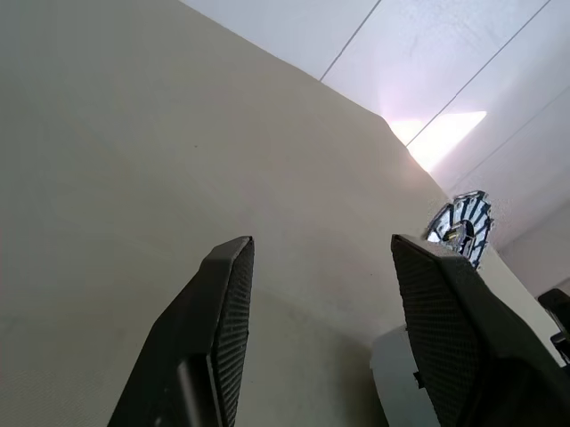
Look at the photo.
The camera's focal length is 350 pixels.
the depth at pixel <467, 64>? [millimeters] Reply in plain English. Pixel <467, 64> lies at roughly 898 mm from the camera.
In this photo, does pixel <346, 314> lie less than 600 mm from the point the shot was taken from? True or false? True
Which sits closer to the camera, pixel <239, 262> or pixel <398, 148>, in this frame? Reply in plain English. When pixel <239, 262> and pixel <398, 148> are compared by distance to the camera, the closer is pixel <239, 262>.
